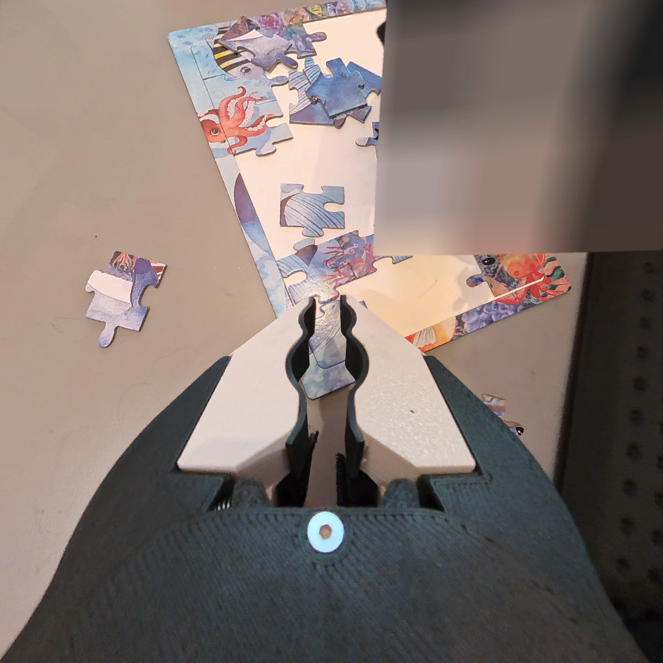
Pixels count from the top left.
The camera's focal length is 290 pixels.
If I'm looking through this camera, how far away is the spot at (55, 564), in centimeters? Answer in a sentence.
The distance between the lens and the spot at (55, 564) is 15.6 cm.
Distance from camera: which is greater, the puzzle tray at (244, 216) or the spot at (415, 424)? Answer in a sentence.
Of the puzzle tray at (244, 216) and the spot at (415, 424), the one sitting further away is the puzzle tray at (244, 216).
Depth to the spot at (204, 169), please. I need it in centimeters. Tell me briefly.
The spot at (204, 169) is at a depth of 20.9 cm.
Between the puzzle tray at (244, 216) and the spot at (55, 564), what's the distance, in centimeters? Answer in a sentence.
The straight-line distance between the puzzle tray at (244, 216) and the spot at (55, 564) is 23.1 cm.
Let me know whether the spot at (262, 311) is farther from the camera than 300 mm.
no
